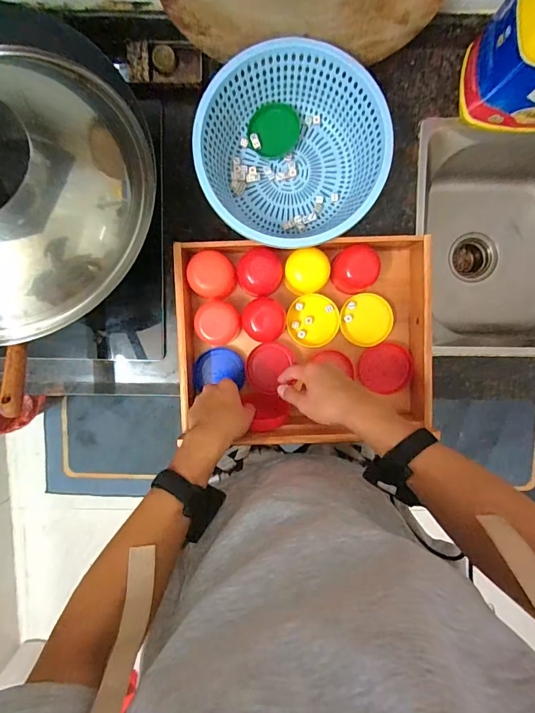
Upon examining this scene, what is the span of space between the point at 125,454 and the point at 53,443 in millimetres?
273

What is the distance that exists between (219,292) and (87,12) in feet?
1.458

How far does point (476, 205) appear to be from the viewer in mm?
874

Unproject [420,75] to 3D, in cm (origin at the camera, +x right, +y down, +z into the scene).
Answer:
(25.2, -46.4, 65.0)

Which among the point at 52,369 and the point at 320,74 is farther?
the point at 52,369

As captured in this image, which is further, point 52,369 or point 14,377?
point 52,369

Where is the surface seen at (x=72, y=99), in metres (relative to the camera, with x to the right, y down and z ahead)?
(-0.237, -0.314, 0.480)

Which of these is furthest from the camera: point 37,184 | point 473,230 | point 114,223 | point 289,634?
point 473,230

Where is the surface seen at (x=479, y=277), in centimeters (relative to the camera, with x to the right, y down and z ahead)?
(49.3, -18.3, 91.5)

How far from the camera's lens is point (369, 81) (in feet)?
1.810

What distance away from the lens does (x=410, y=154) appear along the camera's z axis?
26.17 inches

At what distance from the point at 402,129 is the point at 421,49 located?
0.120 metres

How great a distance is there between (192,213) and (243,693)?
64.5 cm

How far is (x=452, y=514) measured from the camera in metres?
0.401

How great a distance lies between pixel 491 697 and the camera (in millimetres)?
200

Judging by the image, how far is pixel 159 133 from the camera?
2.087 ft

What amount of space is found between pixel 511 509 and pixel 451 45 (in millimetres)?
697

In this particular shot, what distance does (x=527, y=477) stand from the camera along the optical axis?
1611 millimetres

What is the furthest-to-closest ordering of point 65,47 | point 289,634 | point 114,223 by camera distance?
point 65,47
point 114,223
point 289,634

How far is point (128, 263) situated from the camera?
1.580 ft

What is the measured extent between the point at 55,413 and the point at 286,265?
1271mm

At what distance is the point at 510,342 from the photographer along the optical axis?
0.842 metres
